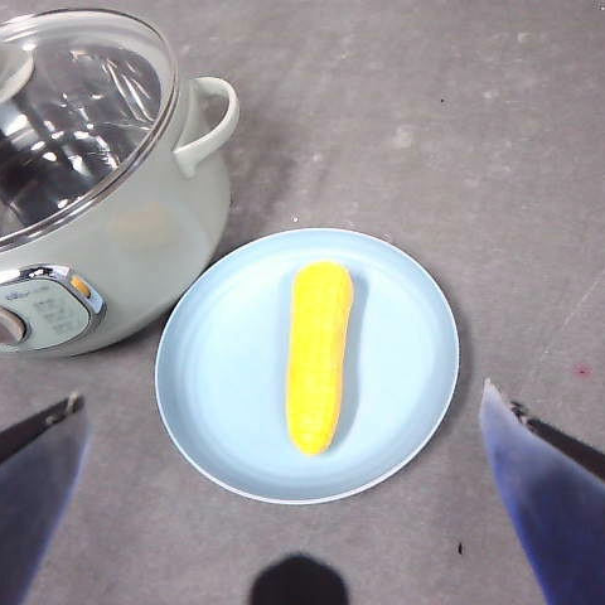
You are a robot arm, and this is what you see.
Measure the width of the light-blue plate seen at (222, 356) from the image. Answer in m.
0.197
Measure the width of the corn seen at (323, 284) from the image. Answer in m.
0.034
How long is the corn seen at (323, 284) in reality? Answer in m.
0.128
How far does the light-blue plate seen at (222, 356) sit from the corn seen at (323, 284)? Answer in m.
0.090
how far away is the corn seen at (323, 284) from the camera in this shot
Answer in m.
0.376
